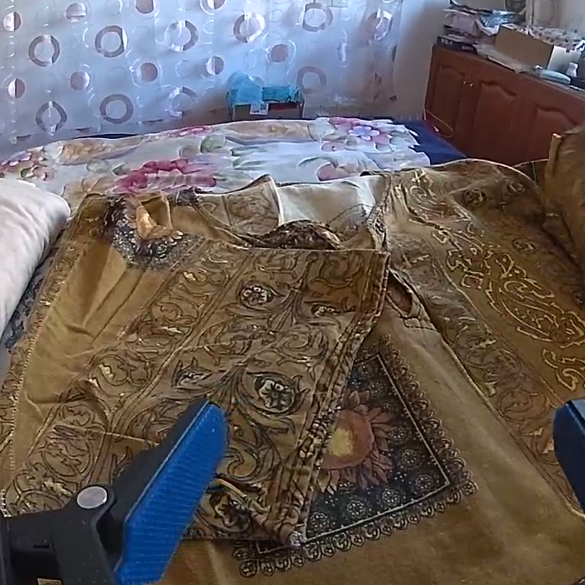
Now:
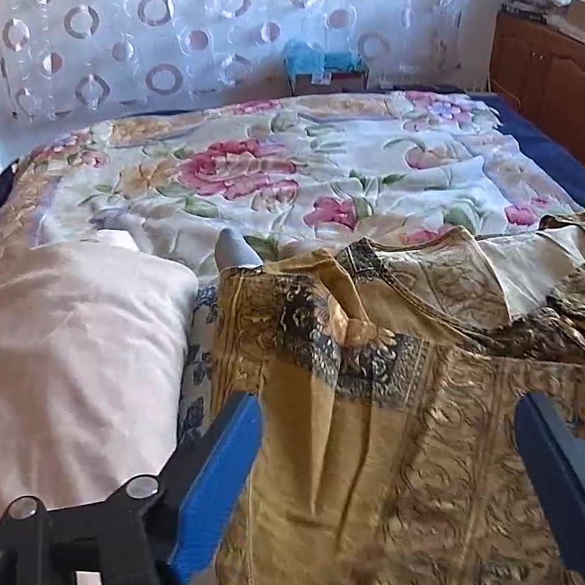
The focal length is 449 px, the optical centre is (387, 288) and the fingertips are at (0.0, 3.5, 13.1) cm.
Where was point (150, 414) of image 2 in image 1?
[7, 261]
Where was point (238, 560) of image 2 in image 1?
[27, 343]
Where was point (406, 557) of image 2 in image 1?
[129, 355]
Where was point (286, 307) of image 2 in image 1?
[109, 210]
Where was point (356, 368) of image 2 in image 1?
[146, 250]
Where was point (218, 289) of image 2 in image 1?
[77, 209]
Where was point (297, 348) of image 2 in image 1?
[108, 233]
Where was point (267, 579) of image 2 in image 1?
[38, 357]
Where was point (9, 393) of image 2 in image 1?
out of view
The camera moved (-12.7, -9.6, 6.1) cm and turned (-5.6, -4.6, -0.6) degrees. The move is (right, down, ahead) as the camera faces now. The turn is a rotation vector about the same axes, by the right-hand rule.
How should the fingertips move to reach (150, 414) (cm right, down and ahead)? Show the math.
Match in image 1: (7, 261)
Lens distortion: too large to triangulate
Estimated depth ≈ 17.0 cm
Right of the camera ≈ -10.3 cm
Down from the camera ≈ 5.5 cm
From the fingertips = (right, down, depth) - fingertips = (-10.3, 5.5, 17.0) - (0.0, 3.5, 13.1) = (-10.3, 2.0, 3.9) cm
Is that point where the fingertips would close? no
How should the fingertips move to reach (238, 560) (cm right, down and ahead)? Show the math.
Match in image 1: (27, 343)
Lens distortion: too large to triangulate
Estimated depth ≈ 14.7 cm
Right of the camera ≈ -5.9 cm
Down from the camera ≈ 10.8 cm
From the fingertips = (right, down, depth) - fingertips = (-5.9, 10.8, 14.7) - (0.0, 3.5, 13.1) = (-5.9, 7.3, 1.6) cm
Is that point where the fingertips would close? no
